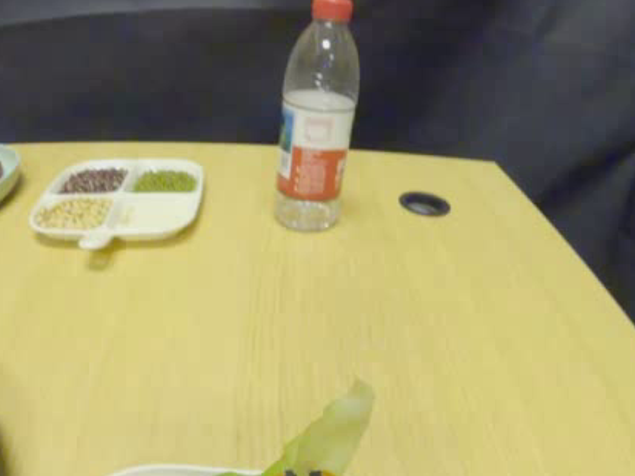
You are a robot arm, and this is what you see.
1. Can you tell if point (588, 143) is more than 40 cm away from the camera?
yep
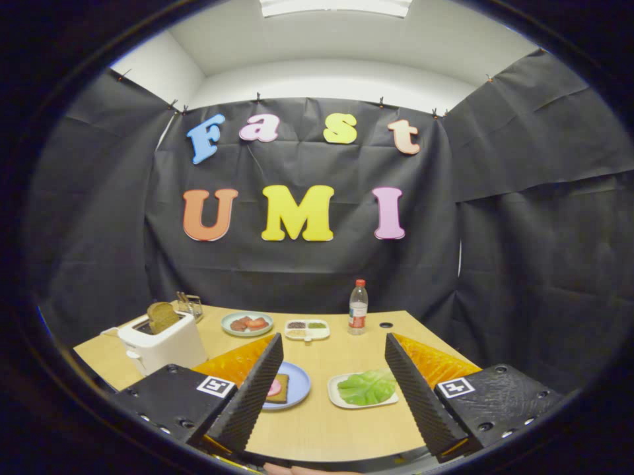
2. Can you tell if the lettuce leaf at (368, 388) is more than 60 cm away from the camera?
nope
